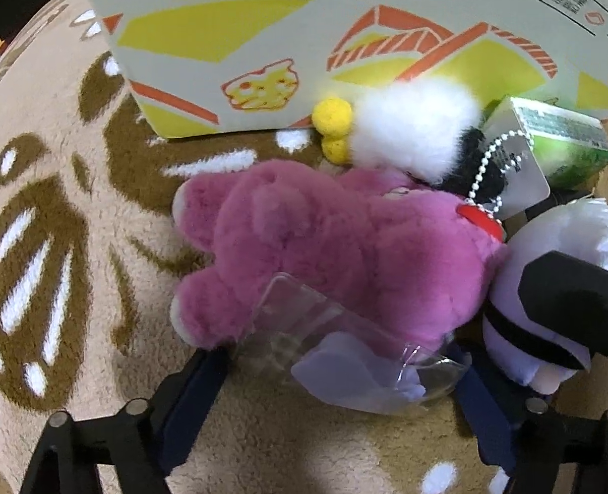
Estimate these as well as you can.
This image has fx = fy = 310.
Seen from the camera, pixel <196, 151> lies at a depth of 134mm.
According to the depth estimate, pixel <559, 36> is 60mm from the camera.
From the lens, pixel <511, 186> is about 98mm away.
